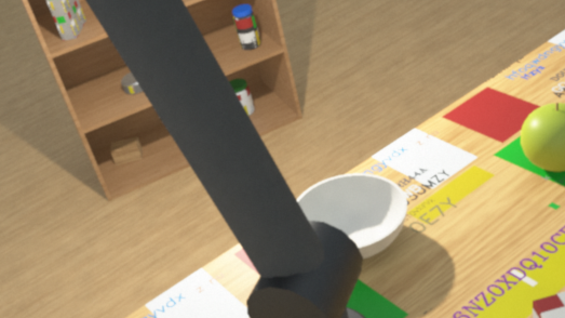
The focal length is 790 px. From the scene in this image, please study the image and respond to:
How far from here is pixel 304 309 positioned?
67.1 centimetres

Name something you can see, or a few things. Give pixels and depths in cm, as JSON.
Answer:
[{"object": "bowl", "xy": [359, 209], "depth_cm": 95.6}]

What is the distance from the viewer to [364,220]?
0.946 metres

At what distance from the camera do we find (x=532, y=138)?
0.925 metres

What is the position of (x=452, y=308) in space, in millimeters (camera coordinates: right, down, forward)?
(174, 154, 812)

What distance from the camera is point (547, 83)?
1.108 meters

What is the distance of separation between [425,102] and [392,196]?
1.466m

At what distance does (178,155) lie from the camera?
237.5cm

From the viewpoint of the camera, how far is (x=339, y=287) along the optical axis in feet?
2.268

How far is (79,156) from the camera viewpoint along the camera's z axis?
2513mm

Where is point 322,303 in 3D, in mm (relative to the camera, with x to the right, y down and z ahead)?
(34, 122, 668)

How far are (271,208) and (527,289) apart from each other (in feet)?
1.049

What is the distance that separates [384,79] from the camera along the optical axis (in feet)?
8.213
